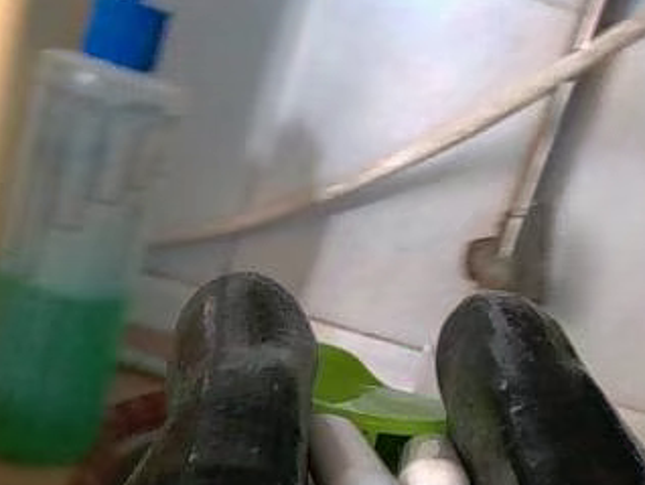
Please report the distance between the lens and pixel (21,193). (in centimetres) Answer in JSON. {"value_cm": 31.9}
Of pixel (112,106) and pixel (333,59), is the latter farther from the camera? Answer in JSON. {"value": true}
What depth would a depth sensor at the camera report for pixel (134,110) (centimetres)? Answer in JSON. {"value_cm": 31.5}
